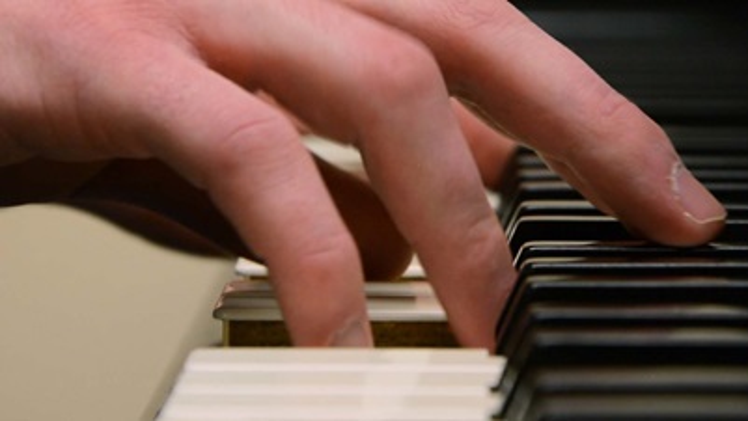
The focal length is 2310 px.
I want to know how far the white piano key at pixel x=375, y=297 is from the camera.
A: 0.41 meters B: 0.74 meters
A: 0.41 meters
